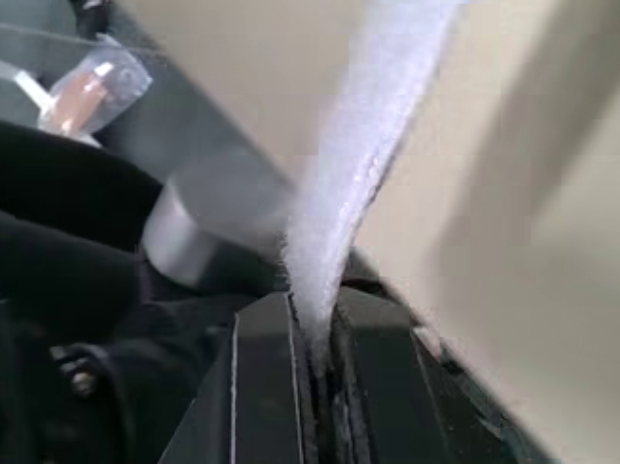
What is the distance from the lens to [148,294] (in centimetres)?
41.0

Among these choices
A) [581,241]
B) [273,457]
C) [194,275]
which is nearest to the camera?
[273,457]

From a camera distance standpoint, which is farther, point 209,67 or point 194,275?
point 194,275

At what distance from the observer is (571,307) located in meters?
0.120

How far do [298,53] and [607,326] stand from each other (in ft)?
0.319

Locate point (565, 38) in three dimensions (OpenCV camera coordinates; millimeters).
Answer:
(43, -33, 129)

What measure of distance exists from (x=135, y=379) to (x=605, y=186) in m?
0.177

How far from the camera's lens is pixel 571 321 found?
0.120 metres

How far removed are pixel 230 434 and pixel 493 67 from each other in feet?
0.311

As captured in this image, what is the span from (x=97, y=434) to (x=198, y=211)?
0.188 m

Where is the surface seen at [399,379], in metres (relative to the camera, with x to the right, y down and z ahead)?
(0.009, 0.015, 0.075)

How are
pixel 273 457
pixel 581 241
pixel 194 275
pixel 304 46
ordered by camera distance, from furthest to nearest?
1. pixel 194 275
2. pixel 304 46
3. pixel 581 241
4. pixel 273 457

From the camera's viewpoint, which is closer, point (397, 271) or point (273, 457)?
point (273, 457)

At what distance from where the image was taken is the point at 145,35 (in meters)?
0.229

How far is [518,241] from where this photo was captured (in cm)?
12.9

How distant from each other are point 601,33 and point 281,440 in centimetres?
9.2

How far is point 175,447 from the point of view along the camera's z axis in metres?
0.069

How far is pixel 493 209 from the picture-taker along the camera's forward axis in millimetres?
133

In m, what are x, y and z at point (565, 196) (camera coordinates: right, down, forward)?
(0.042, -0.006, 0.125)

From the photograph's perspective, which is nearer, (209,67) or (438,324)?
(438,324)

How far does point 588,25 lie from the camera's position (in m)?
0.127

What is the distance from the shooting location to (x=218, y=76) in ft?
0.650
